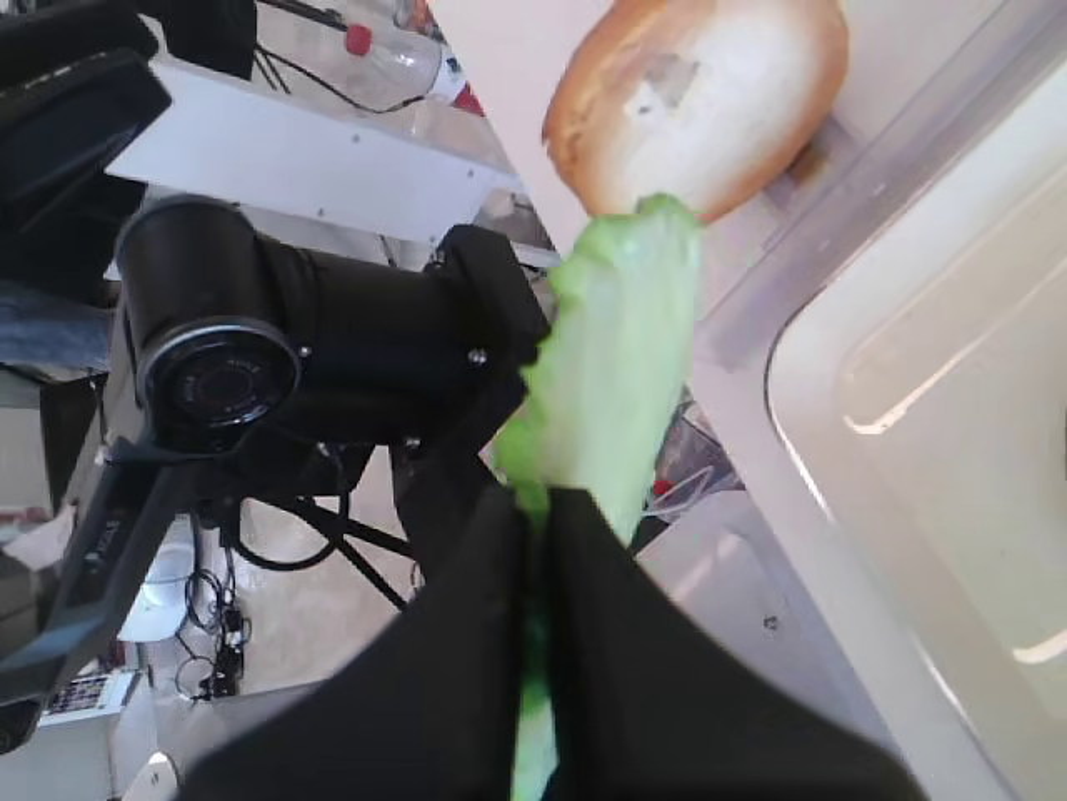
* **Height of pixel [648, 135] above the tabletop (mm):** 72
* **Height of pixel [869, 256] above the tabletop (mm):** 22
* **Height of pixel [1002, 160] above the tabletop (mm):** 17
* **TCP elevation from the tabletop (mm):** 171
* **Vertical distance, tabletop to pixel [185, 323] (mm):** 149
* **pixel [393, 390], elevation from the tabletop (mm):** 42
